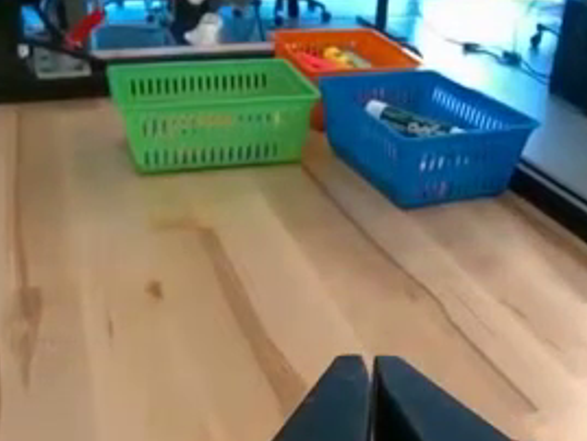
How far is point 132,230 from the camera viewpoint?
1.512ft

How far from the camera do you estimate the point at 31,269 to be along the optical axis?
0.415 m

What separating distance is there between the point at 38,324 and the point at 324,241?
18.0 centimetres

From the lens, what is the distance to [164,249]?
0.441 m

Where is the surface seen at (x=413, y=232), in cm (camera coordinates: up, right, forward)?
(-0.8, 7.9, 46.8)

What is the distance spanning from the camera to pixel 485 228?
0.477 metres

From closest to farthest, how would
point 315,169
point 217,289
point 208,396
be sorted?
point 208,396
point 217,289
point 315,169

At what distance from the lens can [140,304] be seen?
0.384m

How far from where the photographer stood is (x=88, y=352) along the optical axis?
0.345 metres

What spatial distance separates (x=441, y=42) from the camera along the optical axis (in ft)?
14.058

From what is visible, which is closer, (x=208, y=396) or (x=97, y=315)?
(x=208, y=396)

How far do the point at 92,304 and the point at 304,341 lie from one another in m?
0.117

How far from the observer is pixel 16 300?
38.6 centimetres

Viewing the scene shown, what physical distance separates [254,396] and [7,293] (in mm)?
160

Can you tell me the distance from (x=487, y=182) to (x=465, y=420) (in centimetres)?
44.8

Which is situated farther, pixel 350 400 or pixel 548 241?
pixel 548 241

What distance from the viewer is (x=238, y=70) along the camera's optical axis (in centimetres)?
62.3

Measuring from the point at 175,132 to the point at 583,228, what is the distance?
0.957 feet

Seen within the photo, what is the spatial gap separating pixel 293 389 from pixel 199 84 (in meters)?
0.364

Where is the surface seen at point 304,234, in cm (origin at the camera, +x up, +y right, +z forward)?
(-1.0, 0.7, 46.4)

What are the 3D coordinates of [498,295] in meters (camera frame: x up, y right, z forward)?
(-0.043, 0.117, 0.399)

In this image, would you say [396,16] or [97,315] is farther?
[396,16]

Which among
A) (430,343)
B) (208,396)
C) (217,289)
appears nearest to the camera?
(208,396)
